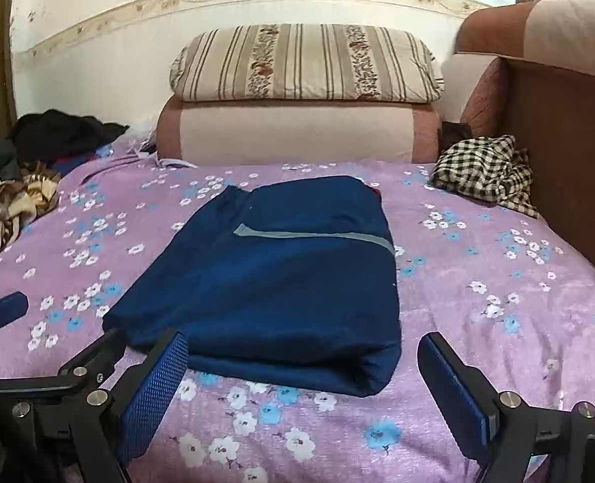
<question>What's the camera's distance to point (383, 268), in centimetres? Roughly is fine.</question>
<answer>Close to 31 centimetres.</answer>
<question>Which one is closer to the lens, the purple flowered sheet near (483, 328) or the striped pillow near (303, 63), in this image?</question>
<answer>That's the purple flowered sheet.</answer>
<question>Give the depth of point (256, 240) relative to the camera. Give it in centimetres. Roughly is fine.</question>
<answer>36 centimetres or so.</answer>
<question>What's the distance to point (210, 300) from the camera position, in centimetres? Roughly is fine.</question>
<answer>About 27 centimetres from the camera.</answer>
<question>the depth at point (123, 139), in centimetres? Roughly is fine.</question>
<answer>84 centimetres or so.</answer>
